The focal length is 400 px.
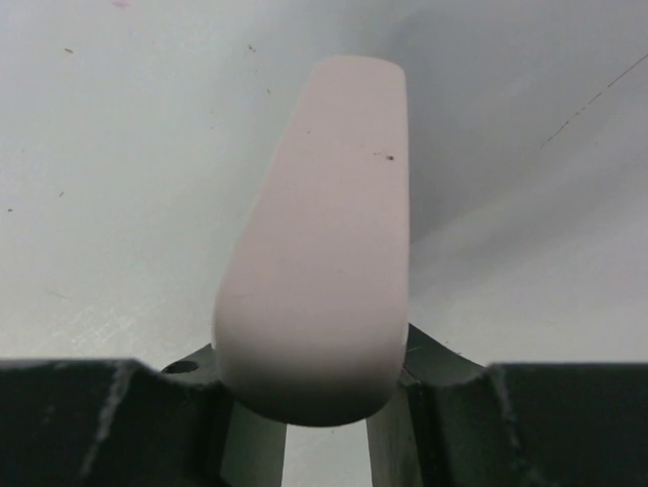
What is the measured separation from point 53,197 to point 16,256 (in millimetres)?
35

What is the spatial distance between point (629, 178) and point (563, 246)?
0.03 meters

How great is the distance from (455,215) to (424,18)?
0.237 ft

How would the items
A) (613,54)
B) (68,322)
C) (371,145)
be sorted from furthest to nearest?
(68,322), (613,54), (371,145)

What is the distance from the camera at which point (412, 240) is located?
0.521ft

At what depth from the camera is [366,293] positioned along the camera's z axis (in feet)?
0.21

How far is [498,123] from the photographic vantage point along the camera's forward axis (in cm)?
14.7

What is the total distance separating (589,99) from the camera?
0.14 m

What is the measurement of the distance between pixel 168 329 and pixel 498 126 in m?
0.16

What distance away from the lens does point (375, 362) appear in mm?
60

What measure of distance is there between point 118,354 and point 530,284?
0.18 meters

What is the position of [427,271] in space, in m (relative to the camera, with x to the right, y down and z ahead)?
(0.042, 0.011, 0.161)

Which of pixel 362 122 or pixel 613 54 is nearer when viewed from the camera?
pixel 362 122

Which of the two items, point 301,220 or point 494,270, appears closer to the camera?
point 301,220

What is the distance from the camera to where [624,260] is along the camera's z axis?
0.497 ft

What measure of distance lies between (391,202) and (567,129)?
0.349ft

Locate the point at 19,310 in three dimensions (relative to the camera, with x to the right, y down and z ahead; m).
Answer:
(-0.141, 0.031, 0.185)

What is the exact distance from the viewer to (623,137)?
143 millimetres

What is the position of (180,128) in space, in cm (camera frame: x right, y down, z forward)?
(-5.7, -4.6, 15.9)

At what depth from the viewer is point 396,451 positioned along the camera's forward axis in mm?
66

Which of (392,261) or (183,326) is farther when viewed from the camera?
(183,326)

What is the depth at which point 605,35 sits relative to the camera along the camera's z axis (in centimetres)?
13.7

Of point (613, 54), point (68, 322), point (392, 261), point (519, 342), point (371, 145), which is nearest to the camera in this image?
point (392, 261)
